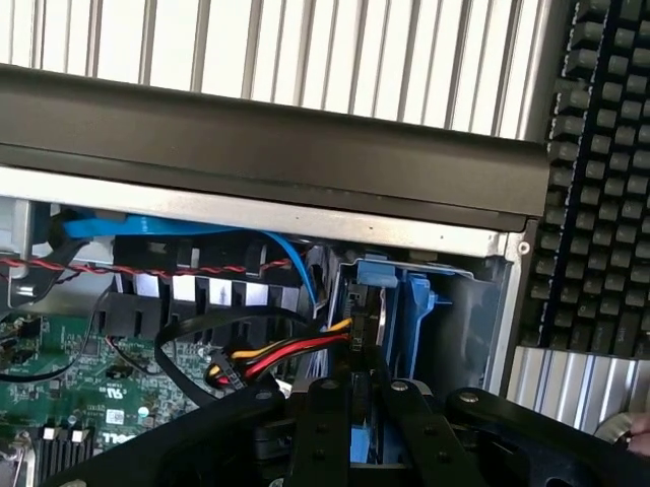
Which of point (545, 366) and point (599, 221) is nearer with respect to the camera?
point (599, 221)

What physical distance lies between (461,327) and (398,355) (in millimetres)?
36

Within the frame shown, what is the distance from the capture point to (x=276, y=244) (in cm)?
21.6

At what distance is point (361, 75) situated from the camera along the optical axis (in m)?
0.32

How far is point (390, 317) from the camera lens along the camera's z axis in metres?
0.21

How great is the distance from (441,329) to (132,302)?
0.574 ft

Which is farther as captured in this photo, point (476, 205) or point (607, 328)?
point (607, 328)

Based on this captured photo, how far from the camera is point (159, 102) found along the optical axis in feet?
0.48

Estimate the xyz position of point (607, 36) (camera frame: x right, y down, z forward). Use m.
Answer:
(0.206, -0.154, 0.288)

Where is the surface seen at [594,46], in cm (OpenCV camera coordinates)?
(19.7, -14.7, 28.8)

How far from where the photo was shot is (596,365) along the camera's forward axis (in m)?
0.35

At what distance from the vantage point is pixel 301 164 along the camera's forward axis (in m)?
0.15

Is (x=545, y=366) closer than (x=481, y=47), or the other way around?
(x=481, y=47)

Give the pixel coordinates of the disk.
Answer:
(368, 441)

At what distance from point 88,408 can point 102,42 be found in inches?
11.25

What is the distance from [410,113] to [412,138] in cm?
18.6

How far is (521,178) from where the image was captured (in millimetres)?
154

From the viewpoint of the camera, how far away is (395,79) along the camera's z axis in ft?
1.05
